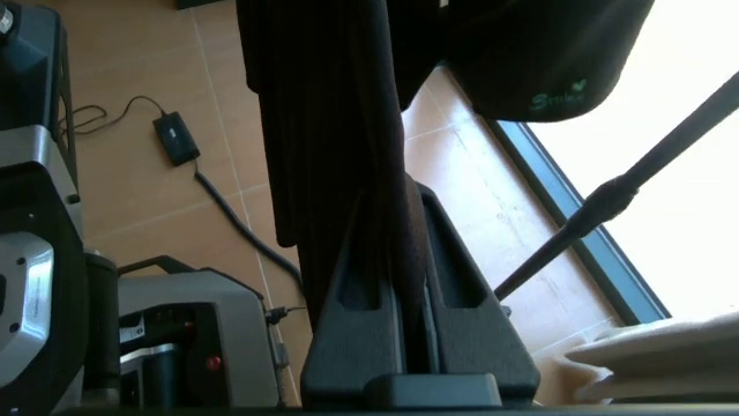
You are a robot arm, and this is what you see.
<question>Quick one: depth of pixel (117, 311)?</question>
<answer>Roughly 45 centimeters.</answer>
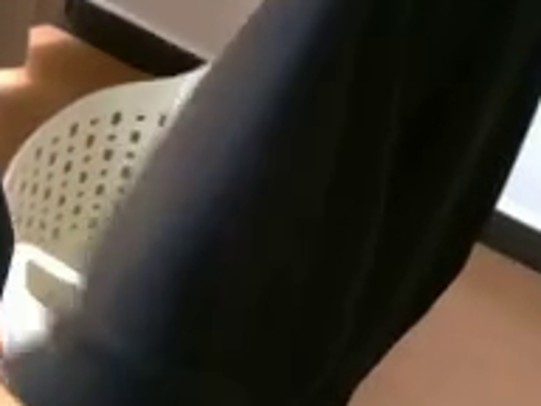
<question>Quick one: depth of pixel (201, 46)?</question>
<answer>Roughly 175 centimeters.</answer>
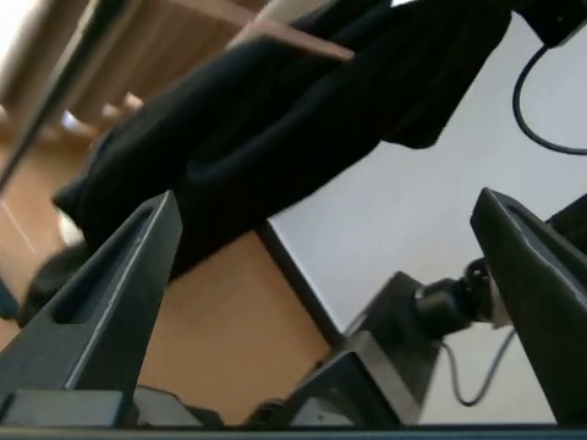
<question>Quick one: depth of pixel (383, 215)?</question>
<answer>Roughly 150 centimeters.</answer>
